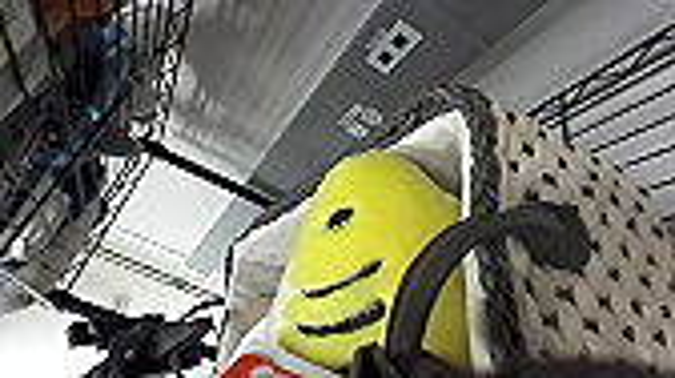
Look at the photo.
Operator: distance camera the spot at [516, 86]
Report lengths in cm. No need to be exact.
Robot: 46
Operator: distance camera the spot at [38, 327]
Report lengths in cm. No need to be exact.
Robot: 239
Operator: distance camera the spot at [206, 259]
Report lengths in cm. No need to be exact.
Robot: 141
Operator: distance camera the spot at [492, 74]
Report lengths in cm. No need to be exact.
Robot: 45
